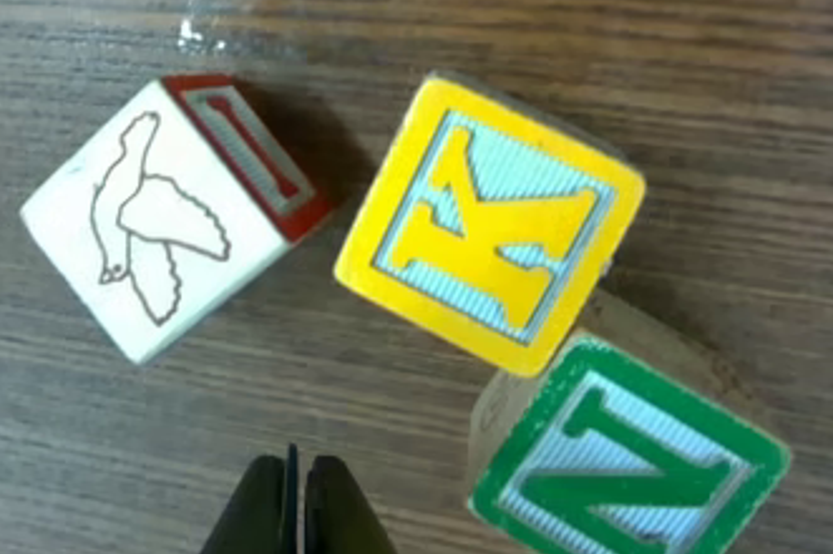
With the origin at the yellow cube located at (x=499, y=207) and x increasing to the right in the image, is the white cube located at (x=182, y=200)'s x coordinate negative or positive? negative
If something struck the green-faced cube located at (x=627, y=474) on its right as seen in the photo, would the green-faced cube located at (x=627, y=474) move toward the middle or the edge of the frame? the middle
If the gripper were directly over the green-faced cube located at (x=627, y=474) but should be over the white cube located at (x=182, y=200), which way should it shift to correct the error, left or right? left
